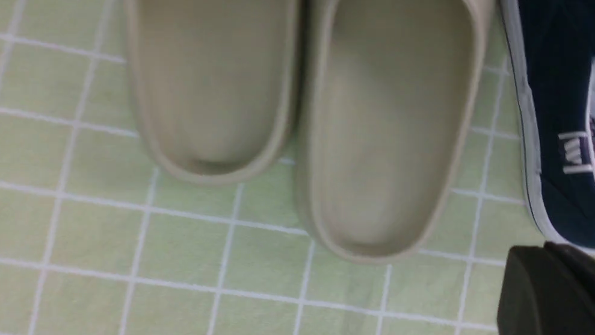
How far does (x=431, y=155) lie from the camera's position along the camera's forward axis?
0.30m

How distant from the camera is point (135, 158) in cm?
31.1

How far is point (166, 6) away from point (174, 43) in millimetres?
20

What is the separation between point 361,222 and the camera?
301mm

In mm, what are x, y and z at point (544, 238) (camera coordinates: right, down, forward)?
(148, 43, 320)

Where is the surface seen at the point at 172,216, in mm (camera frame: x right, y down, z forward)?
(-70, 27, 311)

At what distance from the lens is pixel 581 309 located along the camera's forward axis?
9.1cm

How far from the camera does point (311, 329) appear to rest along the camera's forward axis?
31.3cm

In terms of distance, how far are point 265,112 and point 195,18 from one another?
6.6 cm

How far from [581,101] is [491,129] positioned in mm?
51

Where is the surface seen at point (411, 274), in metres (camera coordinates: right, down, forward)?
(0.067, 0.063, 0.316)

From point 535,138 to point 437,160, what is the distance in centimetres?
6.5

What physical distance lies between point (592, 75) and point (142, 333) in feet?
0.99

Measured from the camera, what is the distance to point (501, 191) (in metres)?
0.32

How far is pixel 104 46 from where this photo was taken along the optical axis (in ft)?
1.03

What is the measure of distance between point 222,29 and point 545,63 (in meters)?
0.19

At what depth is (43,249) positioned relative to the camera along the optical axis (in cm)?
30.9

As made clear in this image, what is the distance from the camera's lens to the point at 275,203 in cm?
31.4
